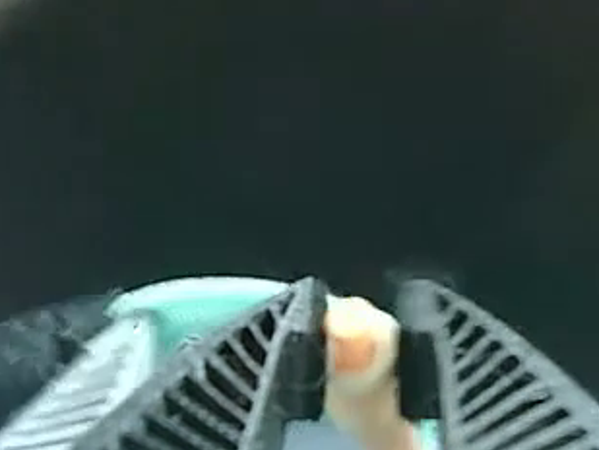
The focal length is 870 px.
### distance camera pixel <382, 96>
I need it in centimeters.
47.4

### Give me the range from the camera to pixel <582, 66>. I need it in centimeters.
43.9

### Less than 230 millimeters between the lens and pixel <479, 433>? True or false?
true

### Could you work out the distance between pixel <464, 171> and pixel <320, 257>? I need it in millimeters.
82

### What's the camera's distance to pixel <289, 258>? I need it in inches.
16.9

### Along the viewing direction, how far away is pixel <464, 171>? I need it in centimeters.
42.6

